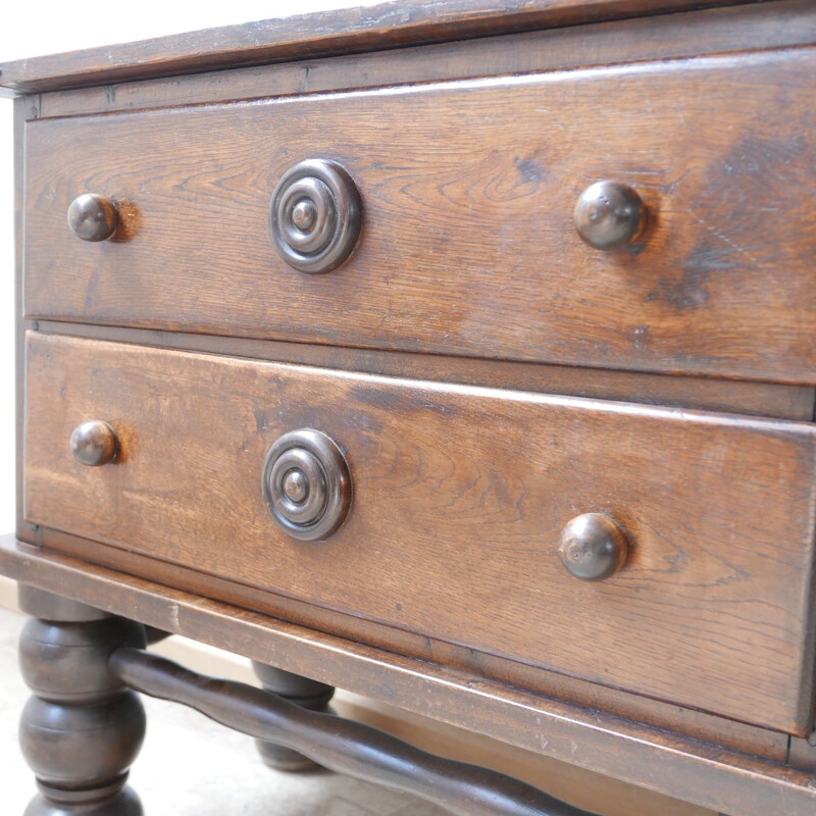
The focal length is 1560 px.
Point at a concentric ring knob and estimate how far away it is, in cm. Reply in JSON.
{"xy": [315, 216], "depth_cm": 123.5}
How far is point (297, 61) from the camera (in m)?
1.270
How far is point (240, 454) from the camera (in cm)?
133.1
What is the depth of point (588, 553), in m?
1.110
